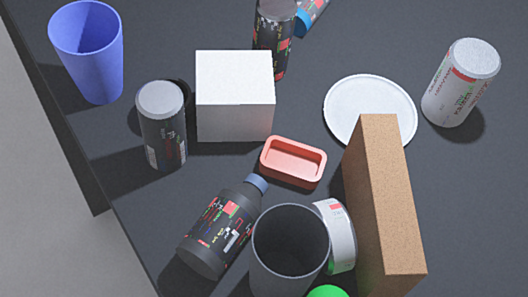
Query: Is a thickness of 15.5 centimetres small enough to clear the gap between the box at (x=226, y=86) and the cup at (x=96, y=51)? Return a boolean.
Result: false
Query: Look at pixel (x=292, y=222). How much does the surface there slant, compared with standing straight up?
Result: 2°
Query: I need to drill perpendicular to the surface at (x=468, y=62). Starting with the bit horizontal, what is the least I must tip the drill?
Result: 90°
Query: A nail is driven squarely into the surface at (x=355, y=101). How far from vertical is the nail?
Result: 0°
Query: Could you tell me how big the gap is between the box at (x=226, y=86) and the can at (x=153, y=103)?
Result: 1.8 centimetres
